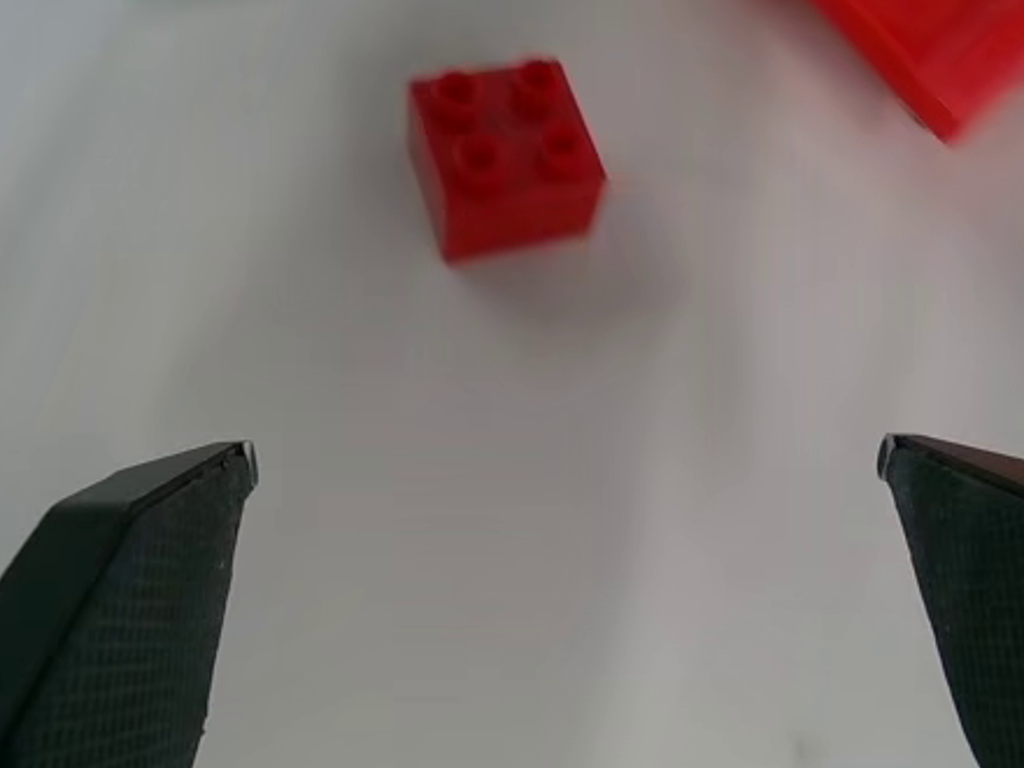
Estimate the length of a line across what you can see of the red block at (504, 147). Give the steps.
Physical size: about 3.5 cm
Edge pixels: (487, 67), (526, 247)
Apparent size = sqrt((526 - 487)^2 + (247 - 67)^2) = 184 px
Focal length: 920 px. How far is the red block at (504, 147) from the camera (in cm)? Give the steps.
Depth = focal length * physical size / apparent size = 920 * 3.5 / 184 = 17.5 cm
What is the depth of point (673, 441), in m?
0.174
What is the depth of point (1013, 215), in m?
0.202
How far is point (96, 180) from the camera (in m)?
0.185
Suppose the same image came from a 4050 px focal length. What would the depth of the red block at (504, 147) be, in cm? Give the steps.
Depth = focal length * physical size / apparent size = 4050 * 3.5 / 184 = 77.0 cm
